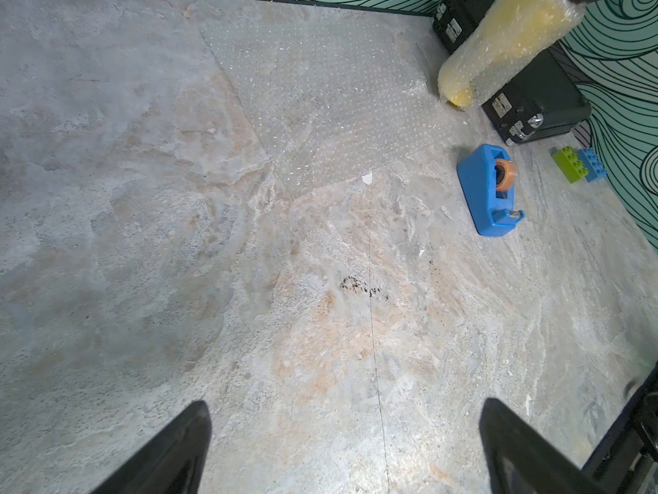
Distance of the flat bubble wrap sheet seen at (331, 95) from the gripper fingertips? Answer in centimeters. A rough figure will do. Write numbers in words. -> thirty-nine centimetres
